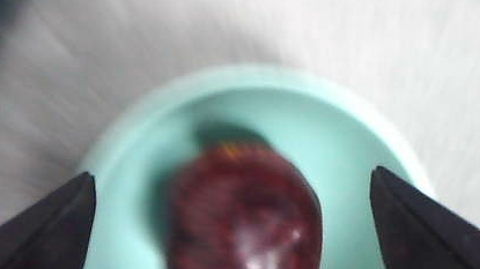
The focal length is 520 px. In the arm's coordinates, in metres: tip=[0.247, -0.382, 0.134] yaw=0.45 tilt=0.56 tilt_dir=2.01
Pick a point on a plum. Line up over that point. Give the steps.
Plum: at (244, 234)
Spot straight below the gripper: (237, 179)
Gap right in the image: about 0.002 m
Gap up in the image: about -0.017 m
Image right, in the arm's axes = (cos(yaw), sin(yaw)) = (cos(0.45), sin(0.45)) = (0.900, 0.435)
Image up, in the arm's axes = (-sin(yaw), cos(yaw)) = (-0.435, 0.900)
Move = gap right * image right + gap up * image up = 0.002 * (0.900, 0.435) + (-0.017) * (-0.435, 0.900) = (0.009, -0.014) m
Goal = tip + move = (0.247, -0.382) + (0.009, -0.014) = (0.256, -0.396) m
Distance to move = sqrt(0.009^2 + (-0.014)^2) = 0.017 m
Lined up already (within 0.02 m)? 0.017 < 0.02, so yes
